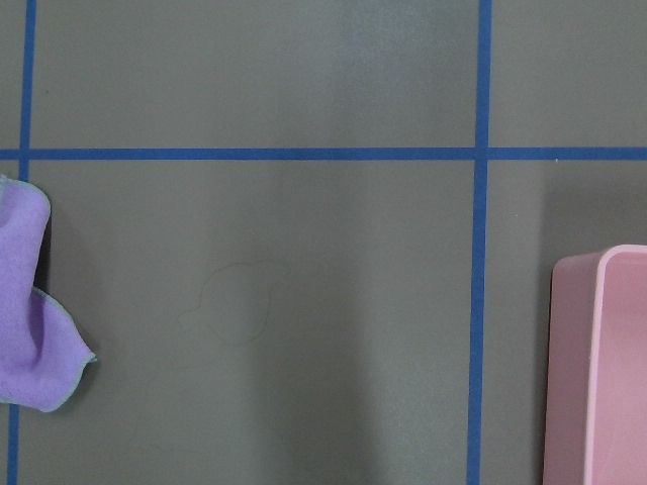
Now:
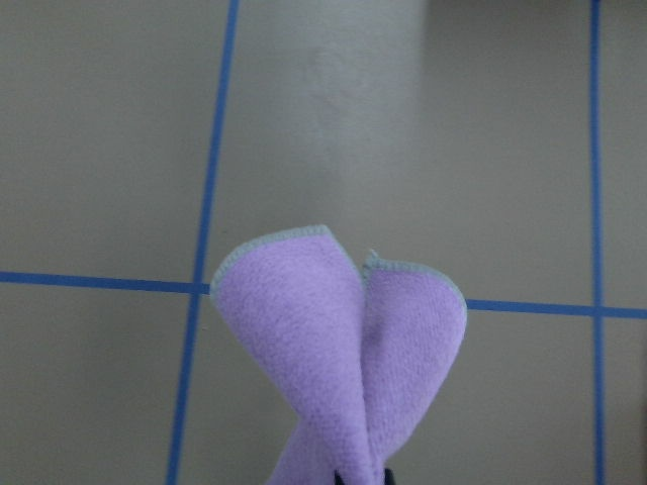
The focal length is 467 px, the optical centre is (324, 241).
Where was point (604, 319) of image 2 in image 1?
[489, 162]
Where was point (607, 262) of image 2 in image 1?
[498, 88]
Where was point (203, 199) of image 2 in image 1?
[25, 59]
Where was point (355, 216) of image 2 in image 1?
[182, 61]
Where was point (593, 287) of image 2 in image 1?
[477, 122]
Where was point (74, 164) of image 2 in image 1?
out of view
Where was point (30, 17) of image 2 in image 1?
out of view
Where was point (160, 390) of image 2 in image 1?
out of view
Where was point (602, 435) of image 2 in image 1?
[478, 305]
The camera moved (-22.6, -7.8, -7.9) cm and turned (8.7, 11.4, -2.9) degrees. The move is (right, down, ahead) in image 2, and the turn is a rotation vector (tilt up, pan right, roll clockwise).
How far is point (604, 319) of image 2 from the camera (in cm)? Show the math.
Match in image 1: (489, 162)
Lens distortion: small
Without the rotation = (489, 162) rotated by (-8.7, -11.4, 2.9) degrees = (390, 242)
Parallax in x = 390 − 604 = -214 px
Pixels from centre = 390 − 324 = 66 px
Depth = (focal length × move right − pixels from centre × move ahead) ÷ parallax = (467 × (-22.6) − 66 × (-7.9)) ÷ (-214) = (-10554.2 − (-521.4)) ÷ (-214) = -10032.8 ÷ (-214) = 46.9 cm
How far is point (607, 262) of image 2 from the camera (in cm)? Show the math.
Match in image 1: (498, 88)
Lens distortion: small
Without the rotation = (498, 88) rotated by (-8.7, -11.4, 2.9) degrees = (399, 175)
Parallax in x = 399 − 607 = -208 px
Pixels from centre = 399 − 324 = 75 px
Depth = (focal length × move right − pixels from centre × move ahead) ÷ parallax = (467 × (-22.6) − 75 × (-7.9)) ÷ (-208) = (-10554.2 − (-592.5)) ÷ (-208) = -9961.7 ÷ (-208) = 47.9 cm
